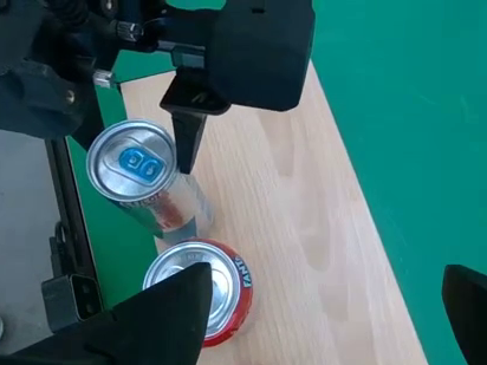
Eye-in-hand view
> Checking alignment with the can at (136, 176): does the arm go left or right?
left
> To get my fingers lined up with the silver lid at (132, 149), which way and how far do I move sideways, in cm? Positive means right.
-10
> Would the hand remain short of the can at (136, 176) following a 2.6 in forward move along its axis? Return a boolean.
true
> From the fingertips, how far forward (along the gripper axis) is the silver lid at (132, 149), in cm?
13
